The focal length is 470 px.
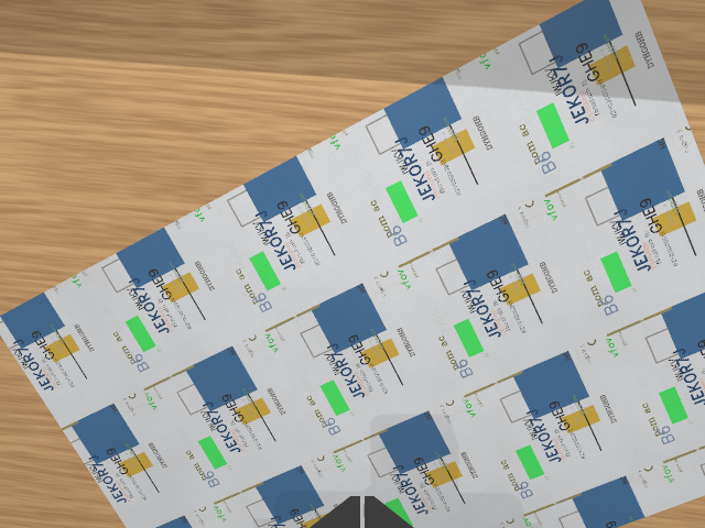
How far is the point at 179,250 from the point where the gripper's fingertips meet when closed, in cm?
13.3

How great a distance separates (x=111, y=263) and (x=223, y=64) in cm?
9.7

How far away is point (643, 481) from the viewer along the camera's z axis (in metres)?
0.206

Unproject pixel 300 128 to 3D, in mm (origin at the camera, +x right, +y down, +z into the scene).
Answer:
(-21, -54, 187)

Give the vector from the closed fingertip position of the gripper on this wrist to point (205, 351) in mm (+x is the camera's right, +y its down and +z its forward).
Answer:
(-68, -19, 96)

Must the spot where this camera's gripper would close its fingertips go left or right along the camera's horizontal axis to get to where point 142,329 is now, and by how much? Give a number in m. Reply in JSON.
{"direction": "left", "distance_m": 0.095}

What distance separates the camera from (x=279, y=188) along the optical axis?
192 millimetres

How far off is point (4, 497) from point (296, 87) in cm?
24.1

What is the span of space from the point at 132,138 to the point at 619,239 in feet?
0.658

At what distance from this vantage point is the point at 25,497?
23.0 centimetres

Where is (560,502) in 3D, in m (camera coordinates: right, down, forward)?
(0.093, 0.107, 0.211)

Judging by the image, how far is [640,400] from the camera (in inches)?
7.84

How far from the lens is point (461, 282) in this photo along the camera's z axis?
0.195 m

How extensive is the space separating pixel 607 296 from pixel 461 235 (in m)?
0.065

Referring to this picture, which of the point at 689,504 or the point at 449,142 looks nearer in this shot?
the point at 449,142

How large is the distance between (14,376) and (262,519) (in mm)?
133

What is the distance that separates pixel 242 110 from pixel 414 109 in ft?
0.223

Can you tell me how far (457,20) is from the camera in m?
0.176

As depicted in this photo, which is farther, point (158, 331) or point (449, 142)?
point (158, 331)

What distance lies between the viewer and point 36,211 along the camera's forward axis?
201mm

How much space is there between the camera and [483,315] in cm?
19.7

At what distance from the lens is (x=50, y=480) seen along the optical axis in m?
0.227

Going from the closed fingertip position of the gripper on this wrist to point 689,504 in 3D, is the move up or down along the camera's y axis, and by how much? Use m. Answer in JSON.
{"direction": "down", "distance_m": 0.048}

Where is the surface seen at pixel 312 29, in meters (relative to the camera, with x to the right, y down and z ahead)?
(-0.015, -0.090, 0.180)
